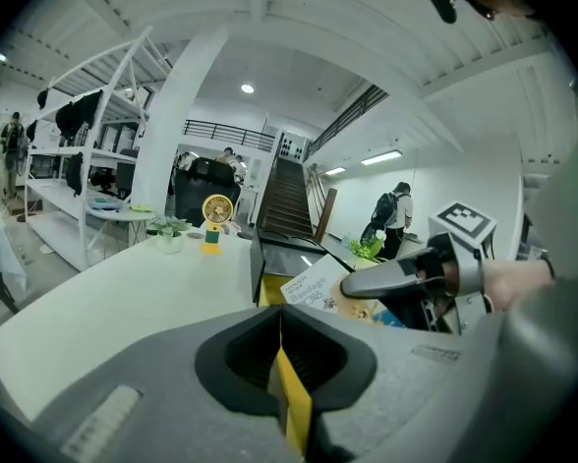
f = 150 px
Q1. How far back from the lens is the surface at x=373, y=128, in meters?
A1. 2.311 m.

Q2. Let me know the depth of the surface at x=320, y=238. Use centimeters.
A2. 335.6 cm.

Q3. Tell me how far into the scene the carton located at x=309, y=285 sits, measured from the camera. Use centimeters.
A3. 19.1 cm.

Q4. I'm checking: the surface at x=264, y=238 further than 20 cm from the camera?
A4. Yes.

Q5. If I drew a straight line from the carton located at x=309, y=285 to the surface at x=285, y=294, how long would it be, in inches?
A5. 1.4 in.

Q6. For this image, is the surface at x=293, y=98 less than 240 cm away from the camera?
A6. No.

